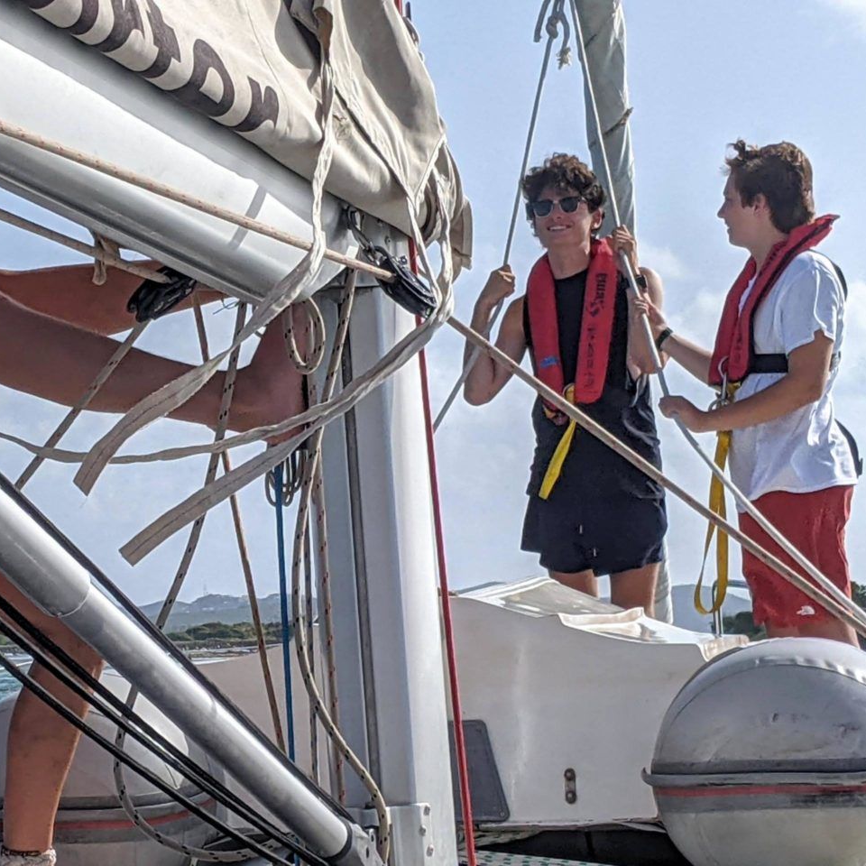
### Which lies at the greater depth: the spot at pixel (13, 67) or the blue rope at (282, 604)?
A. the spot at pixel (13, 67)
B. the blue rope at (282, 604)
B

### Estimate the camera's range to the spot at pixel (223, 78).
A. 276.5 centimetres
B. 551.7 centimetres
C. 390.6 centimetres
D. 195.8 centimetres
C

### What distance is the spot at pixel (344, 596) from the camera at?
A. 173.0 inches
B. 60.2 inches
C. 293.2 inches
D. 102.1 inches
A

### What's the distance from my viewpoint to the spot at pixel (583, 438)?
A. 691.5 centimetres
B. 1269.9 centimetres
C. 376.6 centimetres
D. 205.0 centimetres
A

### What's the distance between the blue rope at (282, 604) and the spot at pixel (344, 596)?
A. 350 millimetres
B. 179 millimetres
A

